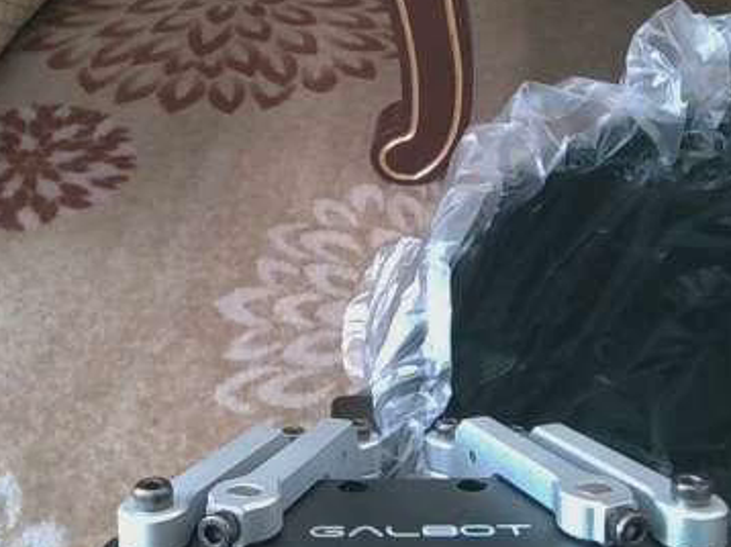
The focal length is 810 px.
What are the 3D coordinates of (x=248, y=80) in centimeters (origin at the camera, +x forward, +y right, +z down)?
(96.1, -14.2, -23.4)

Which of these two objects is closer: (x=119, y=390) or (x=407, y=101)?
(x=119, y=390)

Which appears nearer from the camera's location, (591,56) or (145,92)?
(145,92)

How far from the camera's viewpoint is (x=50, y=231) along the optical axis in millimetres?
770

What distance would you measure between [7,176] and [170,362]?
319mm

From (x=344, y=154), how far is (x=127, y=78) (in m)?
0.301

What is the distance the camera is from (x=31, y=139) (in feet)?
2.860

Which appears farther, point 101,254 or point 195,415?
point 101,254

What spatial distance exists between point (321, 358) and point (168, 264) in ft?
0.593

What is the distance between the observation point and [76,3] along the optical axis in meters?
1.091

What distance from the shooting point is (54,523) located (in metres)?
0.564

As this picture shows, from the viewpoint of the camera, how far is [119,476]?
0.589m

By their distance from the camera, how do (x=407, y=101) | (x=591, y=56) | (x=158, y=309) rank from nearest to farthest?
(x=158, y=309)
(x=407, y=101)
(x=591, y=56)

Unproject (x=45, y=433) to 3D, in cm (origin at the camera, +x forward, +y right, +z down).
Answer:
(61.4, -24.2, 12.1)

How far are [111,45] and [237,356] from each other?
1.782ft

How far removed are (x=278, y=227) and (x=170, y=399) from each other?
213 mm

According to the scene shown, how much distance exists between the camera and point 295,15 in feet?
3.540

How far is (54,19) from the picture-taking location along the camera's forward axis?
1056mm

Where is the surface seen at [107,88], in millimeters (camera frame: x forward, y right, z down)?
(943, -308, -221)

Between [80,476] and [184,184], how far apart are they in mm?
336

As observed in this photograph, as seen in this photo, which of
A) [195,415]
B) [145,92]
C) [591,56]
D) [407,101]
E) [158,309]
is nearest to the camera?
[195,415]

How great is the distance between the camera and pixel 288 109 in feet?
3.023

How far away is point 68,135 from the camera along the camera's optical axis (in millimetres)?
876
